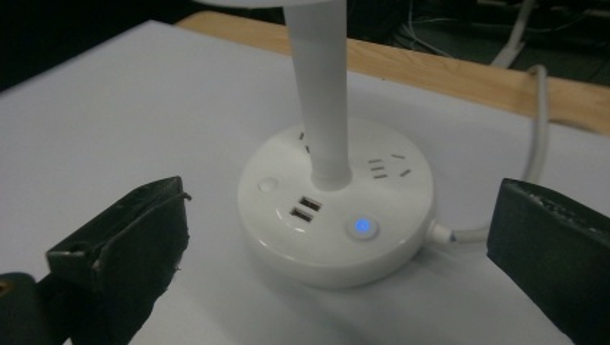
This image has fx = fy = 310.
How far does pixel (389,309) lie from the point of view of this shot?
0.161 meters from the camera.
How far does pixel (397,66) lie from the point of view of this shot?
0.350 meters from the camera.
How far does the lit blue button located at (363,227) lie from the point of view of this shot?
0.160 meters from the camera.
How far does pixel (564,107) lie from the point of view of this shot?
0.273 meters from the camera.
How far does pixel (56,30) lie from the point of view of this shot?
0.466 meters from the camera.
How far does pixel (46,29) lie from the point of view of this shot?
0.460 meters from the camera.
